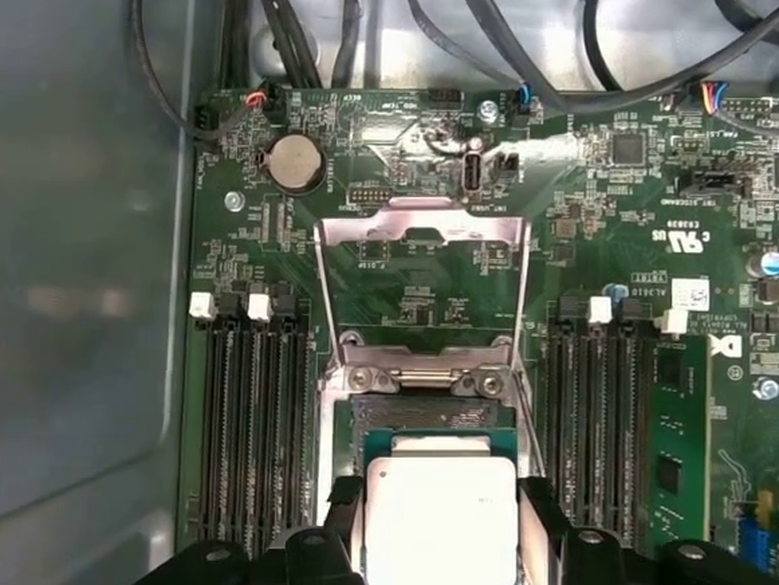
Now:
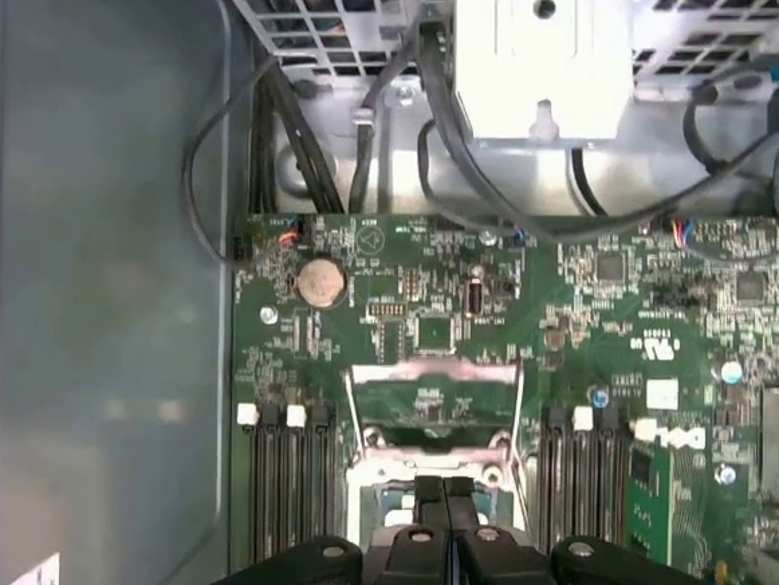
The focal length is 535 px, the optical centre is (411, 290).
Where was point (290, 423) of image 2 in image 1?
[252, 315]
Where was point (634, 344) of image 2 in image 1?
[657, 235]
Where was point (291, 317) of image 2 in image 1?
[260, 204]
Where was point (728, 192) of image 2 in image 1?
[760, 76]
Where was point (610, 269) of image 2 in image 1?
[628, 150]
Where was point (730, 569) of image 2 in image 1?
[776, 498]
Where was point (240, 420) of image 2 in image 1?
[193, 312]
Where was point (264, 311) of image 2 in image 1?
[230, 198]
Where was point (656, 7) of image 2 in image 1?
out of view
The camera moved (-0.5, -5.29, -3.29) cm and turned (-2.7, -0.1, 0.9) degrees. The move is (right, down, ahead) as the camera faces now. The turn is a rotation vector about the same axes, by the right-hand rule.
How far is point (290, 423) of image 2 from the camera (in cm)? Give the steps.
Match in image 1: (252, 315)
Lens distortion: small
With the camera's turn undone = (252, 315) rotated by (2.7, 0.1, -0.9) degrees = (253, 292)
Disparity in y = 292 - 423 = -131 px
Pixels from centre = 292 - 290 = 2 px
Depth = (focal length × move down - pixels from centre × move ahead) / disparity = (535 × (-5.29) - 2 × (-3.29)) / (-131) = (-2830.15 - (-6.58)) / (-131) = -2823.57 / (-131) = 21.6 cm
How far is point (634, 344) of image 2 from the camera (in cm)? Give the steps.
Match in image 1: (657, 235)
Lens distortion: small
With the camera's turn undone = (657, 235) rotated by (2.7, 0.1, -0.9) degrees = (659, 205)
Disparity in y = 205 - 344 = -139 px
Pixels from centre = 205 - 290 = -85 px
Depth = (focal length × move down - pixels from centre × move ahead) / disparity = (535 × (-5.29) - (-85) × (-3.29)) / (-139) = (-2830.15 - 279.65) / (-139) = -3109.8 / (-139) = 22.4 cm
